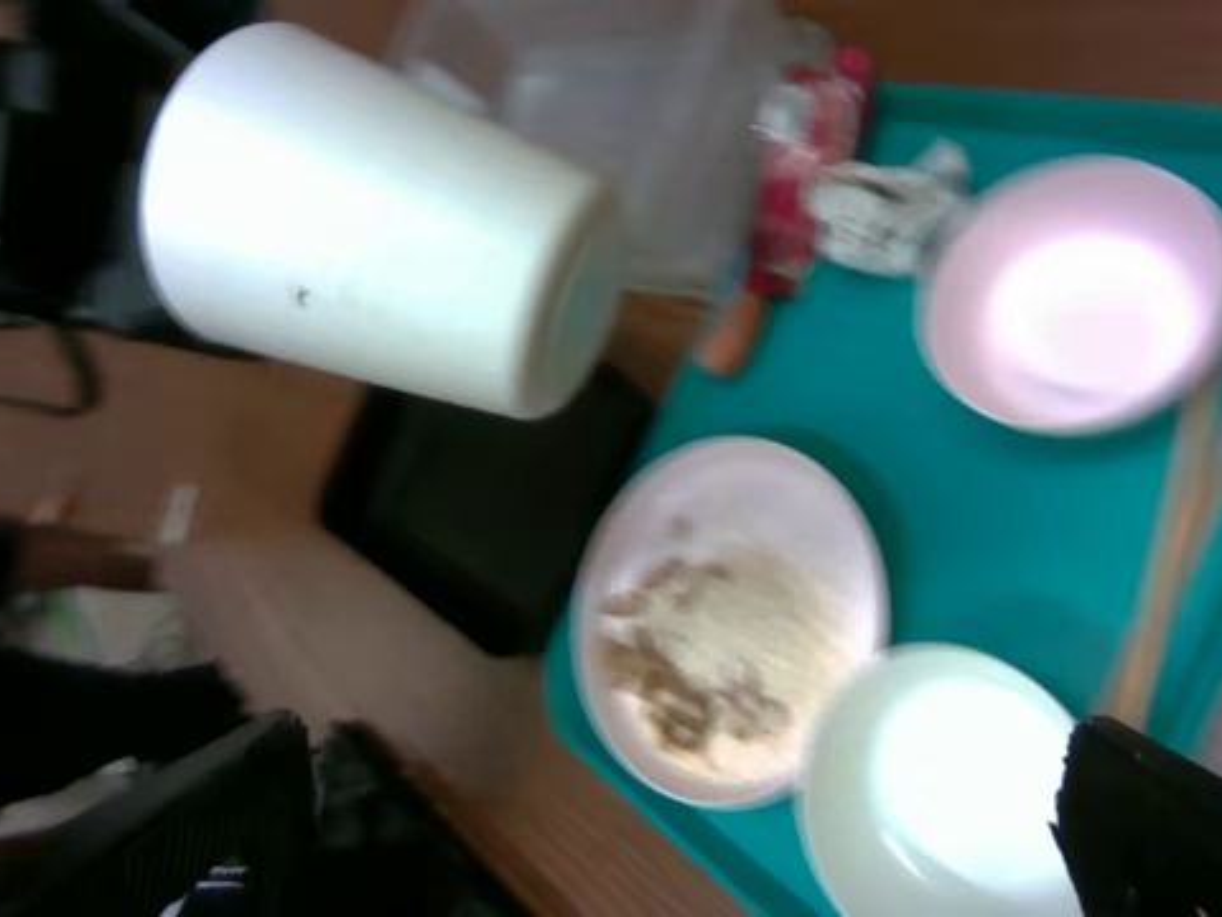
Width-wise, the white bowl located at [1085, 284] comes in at twelve centimetres.
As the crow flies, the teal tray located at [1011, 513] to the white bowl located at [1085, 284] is eleven centimetres.
